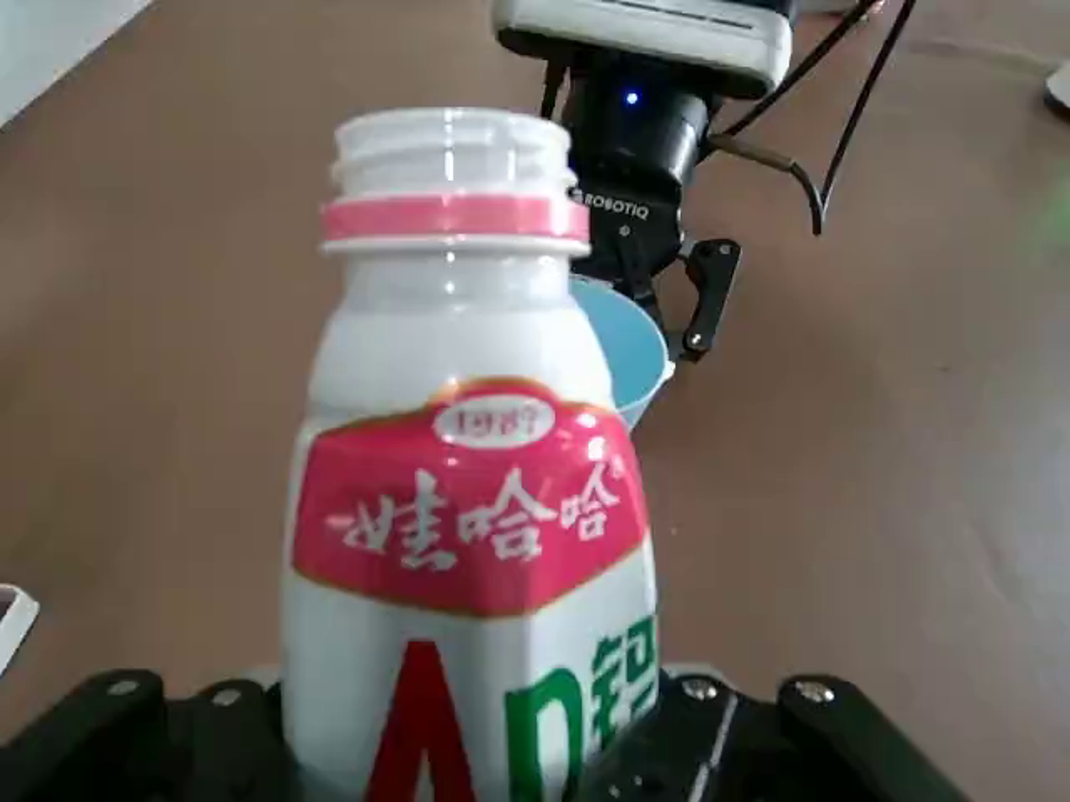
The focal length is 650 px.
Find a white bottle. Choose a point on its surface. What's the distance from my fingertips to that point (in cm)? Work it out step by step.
Where the fingertips would meet: at (503, 620), depth ~ 15.6 cm
White bottle: at (470, 639), depth ~ 7.6 cm
Forward = object depth - fingertip depth = 7.6 - 15.6 = -8.0 cm
Right of the fingertips ~ 0.0 cm
Down from the fingertips ~ -2.4 cm
Total distance = sqrt(forward**2 + right**2 + down**2) = sqrt((-8.0)**2 + 0.0**2 + (-2.4)**2) = 8.4 cm
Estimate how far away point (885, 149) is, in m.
0.61
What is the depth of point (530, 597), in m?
0.08
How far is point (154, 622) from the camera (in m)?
0.25
